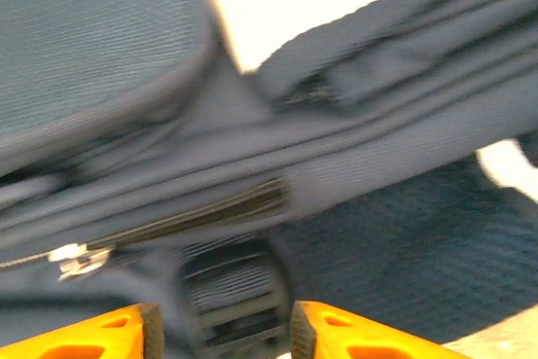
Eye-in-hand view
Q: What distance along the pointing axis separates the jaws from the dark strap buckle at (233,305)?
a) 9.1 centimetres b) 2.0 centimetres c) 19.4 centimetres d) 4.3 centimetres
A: b)
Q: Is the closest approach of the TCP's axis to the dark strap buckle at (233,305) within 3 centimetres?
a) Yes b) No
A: a)
